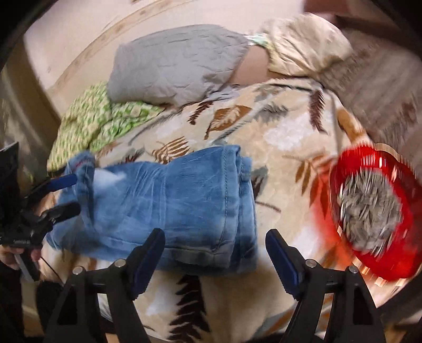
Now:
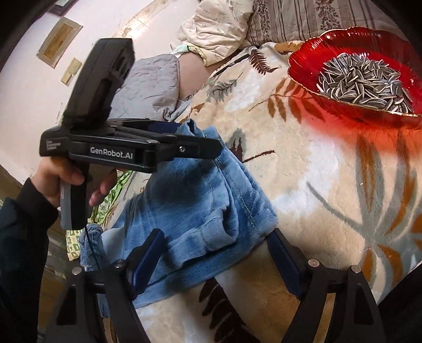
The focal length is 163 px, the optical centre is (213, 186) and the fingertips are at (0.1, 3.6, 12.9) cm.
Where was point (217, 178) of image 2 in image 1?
[233, 211]
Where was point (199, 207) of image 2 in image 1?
[211, 226]
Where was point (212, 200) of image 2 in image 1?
[223, 227]
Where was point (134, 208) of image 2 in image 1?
[148, 180]
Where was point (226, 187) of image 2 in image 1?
[236, 223]
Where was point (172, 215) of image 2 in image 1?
[184, 213]
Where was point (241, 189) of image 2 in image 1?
[245, 231]
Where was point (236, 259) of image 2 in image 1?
[220, 275]
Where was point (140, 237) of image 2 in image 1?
[147, 213]
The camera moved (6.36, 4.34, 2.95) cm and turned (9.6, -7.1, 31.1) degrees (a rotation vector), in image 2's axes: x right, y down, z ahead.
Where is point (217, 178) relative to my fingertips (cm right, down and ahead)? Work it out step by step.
Same point in image 1: (233, 211)
Lens distortion: small
With the camera's turn undone = (233, 211) rotated by (-9.6, 7.1, -31.1) degrees = (272, 219)
Parallax in x = 272 − 217 = 55 px
Pixels from centre = 272 − 213 = 59 px
Depth = (focal length × move right − pixels from centre × move ahead) / parallax = (163 × 6.36 − 59 × 2.95) / 55 = (1036.68 − 174.05) / 55 = 862.63 / 55 = 15.7 cm
Right of the camera = (x − centre x) × depth / focal length = (217 − 213) × 15.7 / 163 = 0.4 cm
Down from the camera = (y − centre y) × depth / focal length = (178 − 186) × 15.7 / 163 = -0.8 cm
From the fingertips = (right, down, depth) − fingertips = (0.4, -0.8, 15.7) − (0.1, 3.6, 12.9) = (0.3, -4.4, 2.8) cm
Between the fingers? no
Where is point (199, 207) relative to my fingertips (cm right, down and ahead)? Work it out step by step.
Same point in image 1: (211, 226)
Lens distortion: small
With the camera's turn undone = (211, 226) rotated by (-9.6, 7.1, -31.1) degrees = (261, 245)
Parallax in x = 261 − 199 = 62 px
Pixels from centre = 261 − 213 = 48 px
Depth = (focal length × move right − pixels from centre × move ahead) / parallax = (163 × 6.36 − 48 × 2.95) / 62 = (1036.68 − 141.6) / 62 = 895.08 / 62 = 14.4 cm
Right of the camera = (x − centre x) × depth / focal length = (199 − 213) × 14.4 / 163 = -1.2 cm
Down from the camera = (y − centre y) × depth / focal length = (207 − 186) × 14.4 / 163 = 1.9 cm
From the fingertips = (right, down, depth) − fingertips = (-1.2, 1.9, 14.4) − (0.1, 3.6, 12.9) = (-1.3, -1.7, 1.5) cm
Between the fingers? no
